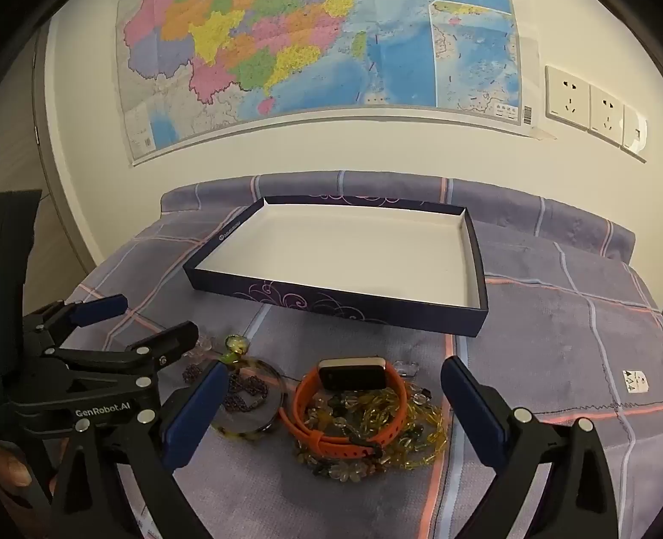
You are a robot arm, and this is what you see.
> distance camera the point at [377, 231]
32.2 cm
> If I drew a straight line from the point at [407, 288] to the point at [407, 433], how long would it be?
13.8 cm
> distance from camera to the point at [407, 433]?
12.5 cm
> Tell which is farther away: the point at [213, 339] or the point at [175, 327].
the point at [213, 339]
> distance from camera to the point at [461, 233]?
30.3 cm
